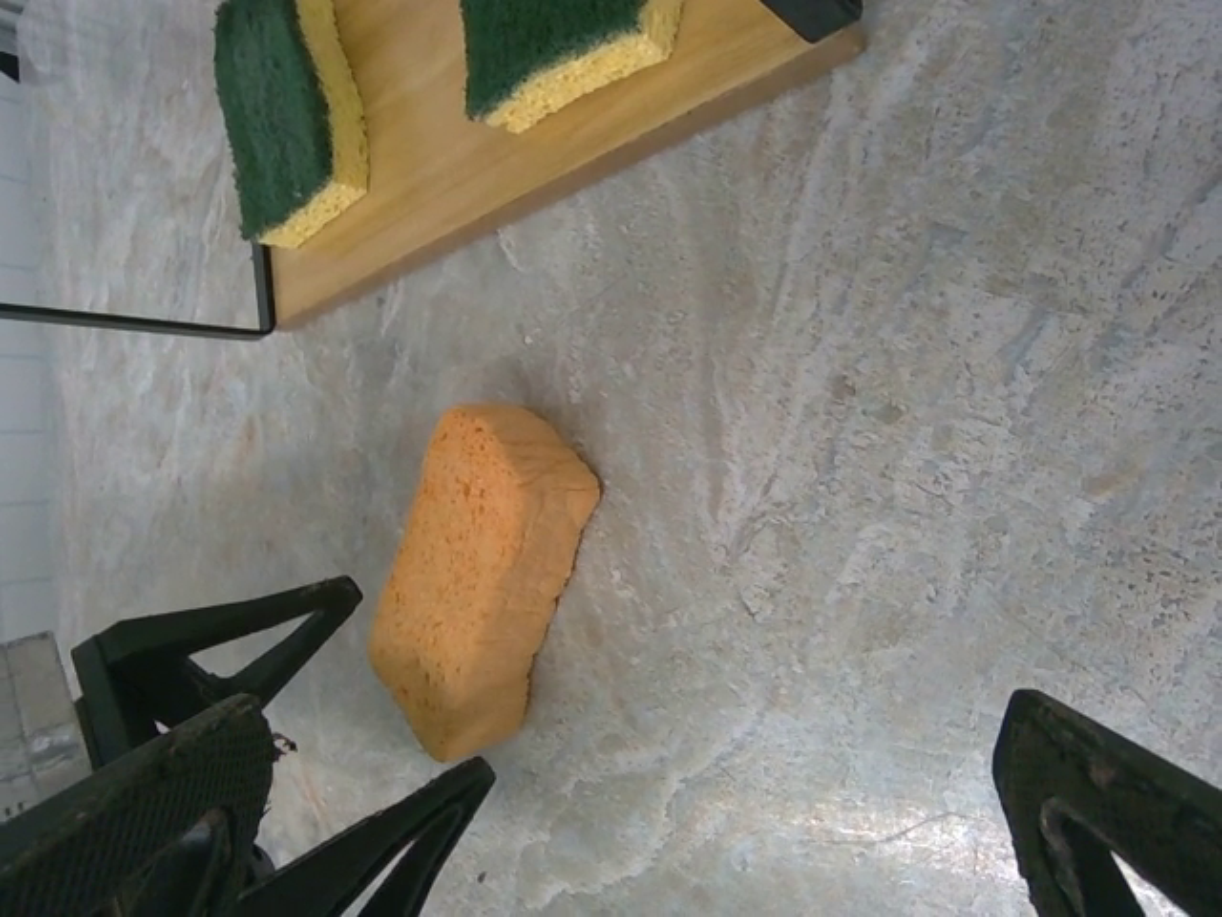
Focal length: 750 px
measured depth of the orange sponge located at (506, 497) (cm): 21.9
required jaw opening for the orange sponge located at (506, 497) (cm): 5.7
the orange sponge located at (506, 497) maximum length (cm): 11.6
